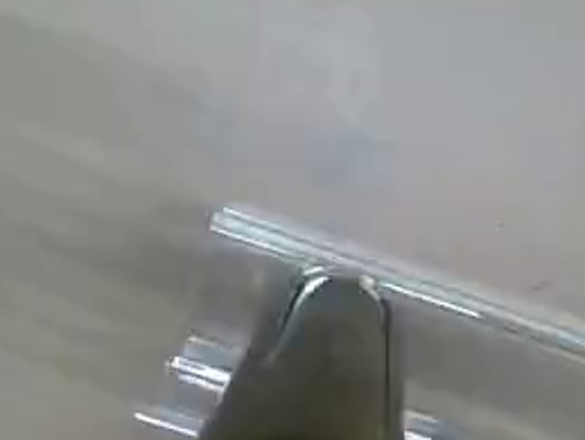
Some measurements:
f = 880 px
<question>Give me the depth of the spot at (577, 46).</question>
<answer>44.5 cm</answer>
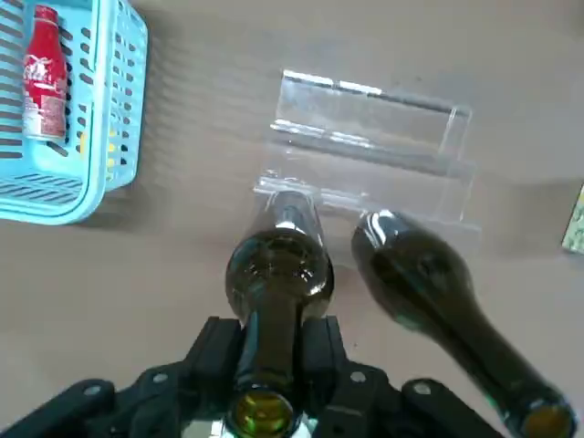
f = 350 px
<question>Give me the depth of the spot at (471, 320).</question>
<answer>21.5 cm</answer>
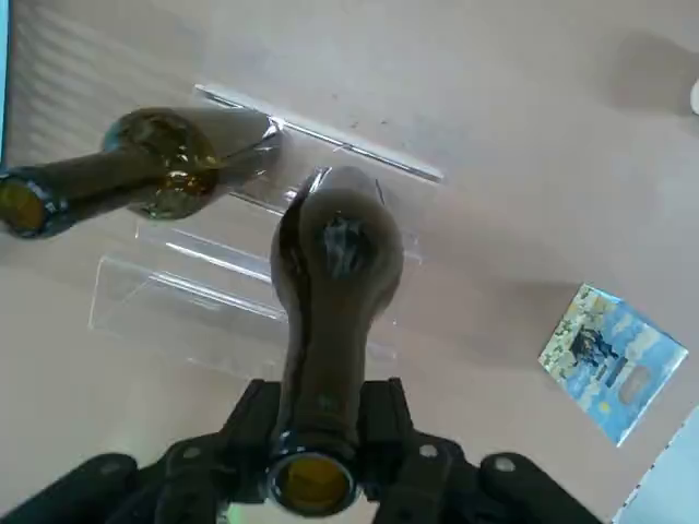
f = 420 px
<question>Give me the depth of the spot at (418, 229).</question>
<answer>51.7 cm</answer>
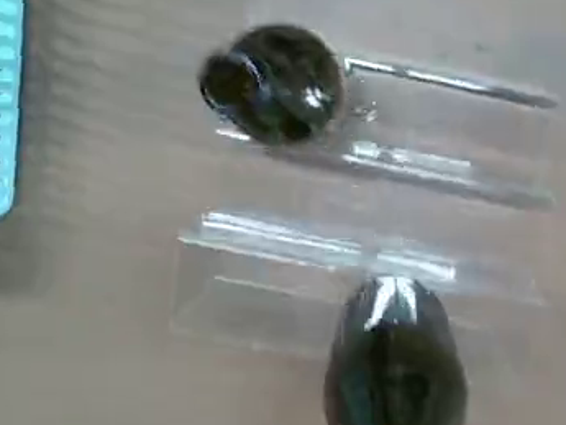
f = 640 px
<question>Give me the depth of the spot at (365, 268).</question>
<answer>62.5 cm</answer>
